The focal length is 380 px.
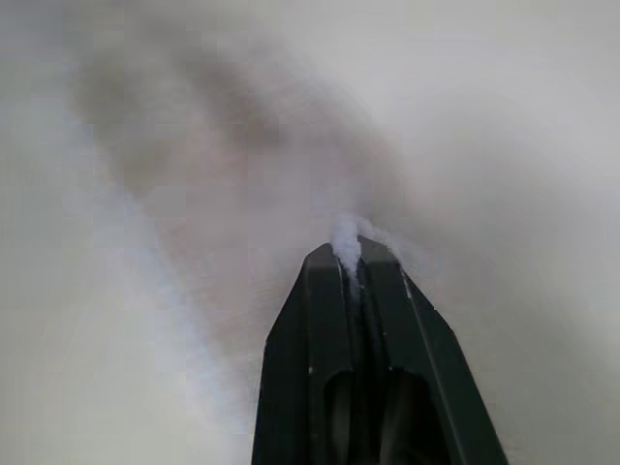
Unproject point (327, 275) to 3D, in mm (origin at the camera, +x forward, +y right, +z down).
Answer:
(73, 4, 8)

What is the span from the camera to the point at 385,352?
59 millimetres

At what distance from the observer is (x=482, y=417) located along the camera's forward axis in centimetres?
5.4

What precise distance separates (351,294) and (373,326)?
0.011 metres

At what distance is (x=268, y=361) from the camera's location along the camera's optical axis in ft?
0.202

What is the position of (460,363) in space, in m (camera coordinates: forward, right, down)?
(0.060, 0.025, 0.021)

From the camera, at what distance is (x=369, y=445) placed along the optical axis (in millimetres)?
64

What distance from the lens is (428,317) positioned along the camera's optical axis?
66 millimetres

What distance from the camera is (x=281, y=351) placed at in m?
0.063

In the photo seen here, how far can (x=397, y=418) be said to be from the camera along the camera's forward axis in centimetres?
5.9

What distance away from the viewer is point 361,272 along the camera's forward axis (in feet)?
0.248

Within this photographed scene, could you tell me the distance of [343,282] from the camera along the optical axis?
0.073 meters

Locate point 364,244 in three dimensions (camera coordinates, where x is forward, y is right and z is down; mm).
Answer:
(86, 13, 3)
